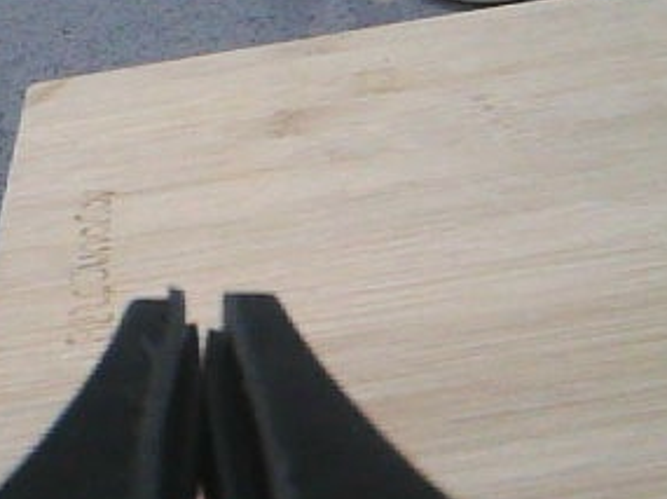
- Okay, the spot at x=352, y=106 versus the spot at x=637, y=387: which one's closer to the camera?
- The spot at x=637, y=387.
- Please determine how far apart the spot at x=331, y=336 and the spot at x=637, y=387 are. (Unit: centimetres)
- 5.7cm.
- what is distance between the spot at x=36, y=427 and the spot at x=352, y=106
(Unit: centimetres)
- 14.4cm.
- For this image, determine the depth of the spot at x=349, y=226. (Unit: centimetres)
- 27.0cm.
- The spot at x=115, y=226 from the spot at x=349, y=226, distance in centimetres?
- 5.8cm.
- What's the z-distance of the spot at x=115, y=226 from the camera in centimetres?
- 28.0cm.
